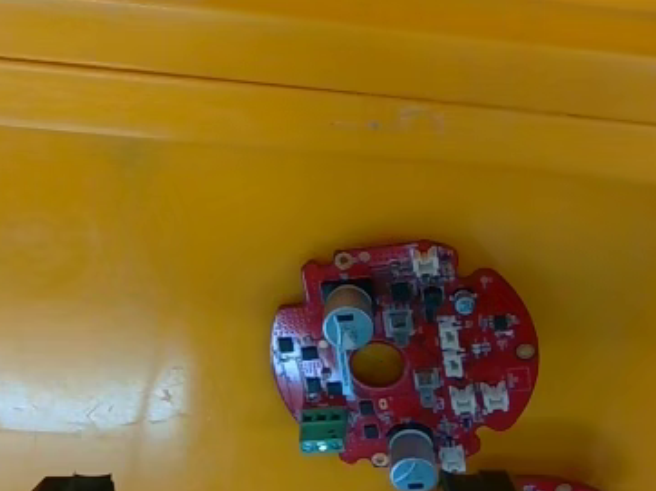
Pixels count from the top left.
Input: Before the grasp: does the round red circuit boards fit within a 7.7 in grip aperture? True or false?
Output: True
Input: Camera distance of the round red circuit boards?
Output: 9.7 in
